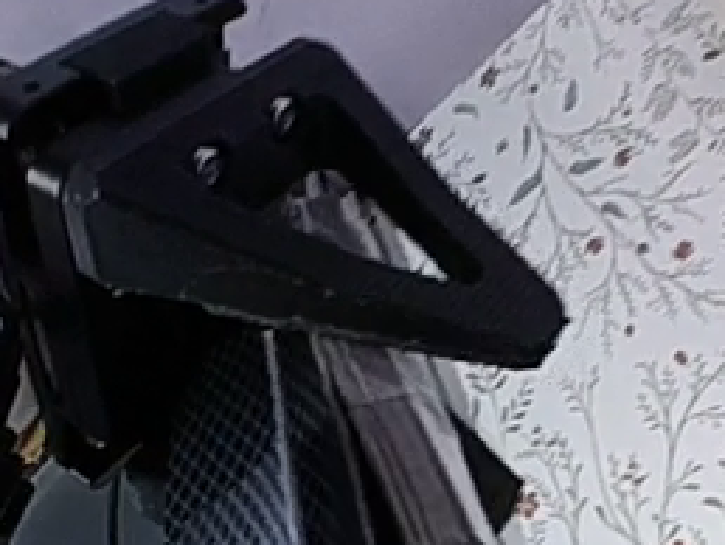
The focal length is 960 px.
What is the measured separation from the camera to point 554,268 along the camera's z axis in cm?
52.6

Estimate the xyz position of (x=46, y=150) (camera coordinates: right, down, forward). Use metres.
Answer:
(-0.053, -0.021, 0.156)

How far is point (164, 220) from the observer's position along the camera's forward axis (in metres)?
0.147

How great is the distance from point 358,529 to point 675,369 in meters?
0.340

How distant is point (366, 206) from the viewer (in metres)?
0.187

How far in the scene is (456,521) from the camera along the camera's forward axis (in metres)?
0.128

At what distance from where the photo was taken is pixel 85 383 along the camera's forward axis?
0.599 feet

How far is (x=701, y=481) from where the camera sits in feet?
1.307

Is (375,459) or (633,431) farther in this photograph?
(633,431)

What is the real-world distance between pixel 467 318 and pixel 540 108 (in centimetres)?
47.3

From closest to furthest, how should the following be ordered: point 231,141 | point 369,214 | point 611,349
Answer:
point 231,141 → point 369,214 → point 611,349

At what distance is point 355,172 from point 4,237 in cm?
6.7

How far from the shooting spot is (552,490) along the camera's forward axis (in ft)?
1.491

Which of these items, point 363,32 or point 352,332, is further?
point 363,32

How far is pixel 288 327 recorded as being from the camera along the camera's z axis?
0.502 ft

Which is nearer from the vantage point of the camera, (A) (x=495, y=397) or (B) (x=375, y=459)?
(B) (x=375, y=459)

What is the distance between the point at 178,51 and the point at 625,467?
329 millimetres

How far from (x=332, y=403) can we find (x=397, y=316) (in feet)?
0.055

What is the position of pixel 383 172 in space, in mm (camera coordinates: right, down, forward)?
(4, -18, 173)

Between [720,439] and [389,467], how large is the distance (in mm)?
313

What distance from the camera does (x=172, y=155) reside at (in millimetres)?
156

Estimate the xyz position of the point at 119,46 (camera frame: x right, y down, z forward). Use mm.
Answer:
(-45, -43, 172)

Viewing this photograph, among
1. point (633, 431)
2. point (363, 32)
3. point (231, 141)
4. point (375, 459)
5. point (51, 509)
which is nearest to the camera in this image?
point (375, 459)
